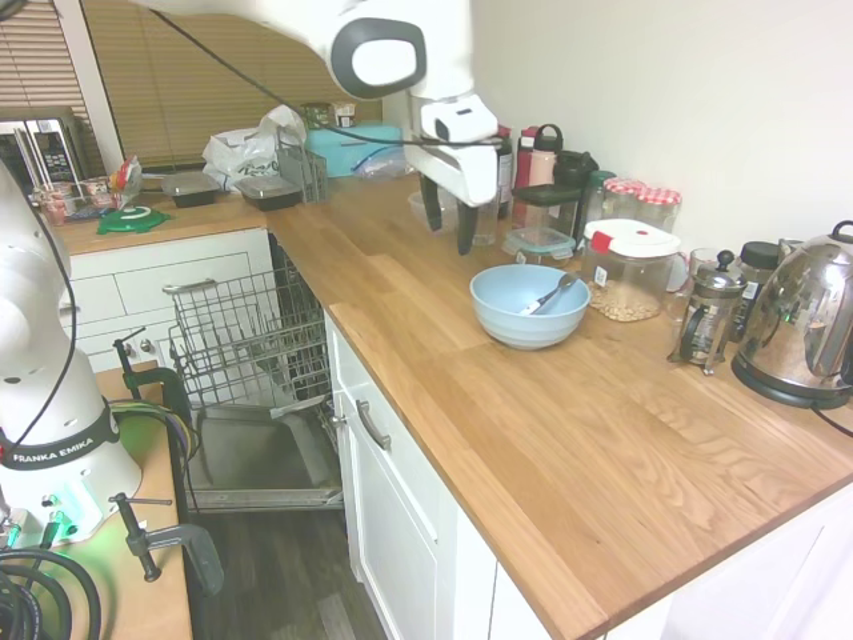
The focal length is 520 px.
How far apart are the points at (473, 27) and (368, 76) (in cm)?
14.2
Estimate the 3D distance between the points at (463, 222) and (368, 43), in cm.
25.5
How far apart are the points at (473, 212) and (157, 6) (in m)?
0.425
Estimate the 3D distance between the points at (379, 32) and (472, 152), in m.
0.168
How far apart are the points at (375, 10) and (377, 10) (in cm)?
0.3
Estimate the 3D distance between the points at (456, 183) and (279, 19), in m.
0.294
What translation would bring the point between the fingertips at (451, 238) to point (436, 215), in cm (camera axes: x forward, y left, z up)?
1.5, 2.2, 3.8
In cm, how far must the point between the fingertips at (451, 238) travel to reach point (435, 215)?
4.7
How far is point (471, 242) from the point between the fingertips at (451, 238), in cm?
5.1
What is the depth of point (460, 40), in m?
0.601
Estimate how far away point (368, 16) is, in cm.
56.8
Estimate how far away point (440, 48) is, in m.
0.599
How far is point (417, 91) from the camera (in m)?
0.638
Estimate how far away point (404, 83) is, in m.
0.600
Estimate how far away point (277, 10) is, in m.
0.627
